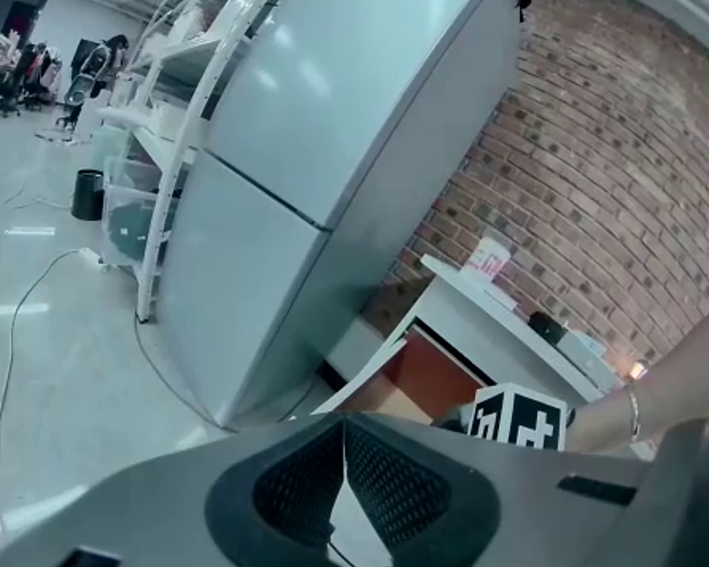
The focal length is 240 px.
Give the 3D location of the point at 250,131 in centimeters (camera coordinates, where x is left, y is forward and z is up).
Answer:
(22.0, 44.9, 33.4)

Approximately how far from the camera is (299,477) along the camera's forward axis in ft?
0.207

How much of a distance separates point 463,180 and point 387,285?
0.498 meters

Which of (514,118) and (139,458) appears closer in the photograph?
(139,458)

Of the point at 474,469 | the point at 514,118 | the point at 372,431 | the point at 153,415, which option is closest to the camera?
the point at 474,469

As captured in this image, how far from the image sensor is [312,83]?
37.7 centimetres

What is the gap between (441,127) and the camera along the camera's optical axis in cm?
49.4

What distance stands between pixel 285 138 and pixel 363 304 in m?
0.659

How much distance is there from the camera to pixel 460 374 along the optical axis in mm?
367

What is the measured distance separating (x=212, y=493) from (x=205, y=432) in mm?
779

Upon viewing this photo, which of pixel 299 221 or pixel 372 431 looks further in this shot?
pixel 299 221

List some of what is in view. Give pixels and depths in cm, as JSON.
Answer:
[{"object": "fridge", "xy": [328, 134], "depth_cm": 36.8}]

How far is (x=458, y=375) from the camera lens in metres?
0.369

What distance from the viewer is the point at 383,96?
1.061 feet

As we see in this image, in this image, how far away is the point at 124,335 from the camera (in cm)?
64.5

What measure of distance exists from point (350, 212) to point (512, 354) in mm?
352

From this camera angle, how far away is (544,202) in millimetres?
704

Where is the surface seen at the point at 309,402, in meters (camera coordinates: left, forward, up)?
(0.182, 0.900, -0.486)
